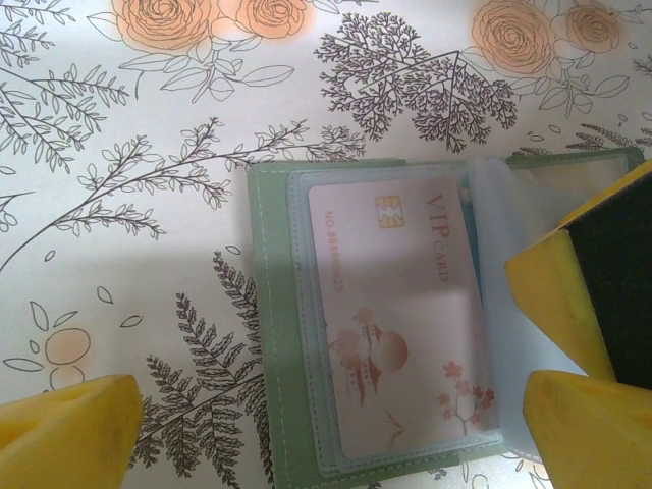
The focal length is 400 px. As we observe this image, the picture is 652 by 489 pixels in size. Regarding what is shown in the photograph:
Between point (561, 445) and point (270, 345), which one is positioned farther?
point (270, 345)

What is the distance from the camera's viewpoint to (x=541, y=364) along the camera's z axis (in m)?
0.131

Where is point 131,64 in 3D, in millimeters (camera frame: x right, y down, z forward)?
(-74, -68, 147)

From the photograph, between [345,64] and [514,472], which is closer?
[514,472]

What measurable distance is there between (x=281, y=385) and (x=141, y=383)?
4.4 centimetres

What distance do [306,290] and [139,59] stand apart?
108 millimetres

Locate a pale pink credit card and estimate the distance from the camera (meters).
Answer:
[397, 306], 0.129 meters

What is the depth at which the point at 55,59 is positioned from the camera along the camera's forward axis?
0.143 m

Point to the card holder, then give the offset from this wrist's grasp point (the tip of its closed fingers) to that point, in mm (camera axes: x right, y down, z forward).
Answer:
(267, 335), offset (-21, -7, 28)

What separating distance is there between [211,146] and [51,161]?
0.054m

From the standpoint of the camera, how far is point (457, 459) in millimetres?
124

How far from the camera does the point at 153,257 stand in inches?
5.17

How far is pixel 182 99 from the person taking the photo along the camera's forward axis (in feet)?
0.480

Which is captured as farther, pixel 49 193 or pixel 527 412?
pixel 49 193

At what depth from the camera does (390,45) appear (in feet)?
0.540

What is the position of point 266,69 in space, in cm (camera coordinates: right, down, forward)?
(-2.5, -6.8, 15.4)

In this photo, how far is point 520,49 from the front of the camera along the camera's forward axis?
6.83 inches

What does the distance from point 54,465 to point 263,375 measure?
63mm

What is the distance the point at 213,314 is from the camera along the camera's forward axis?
0.425ft
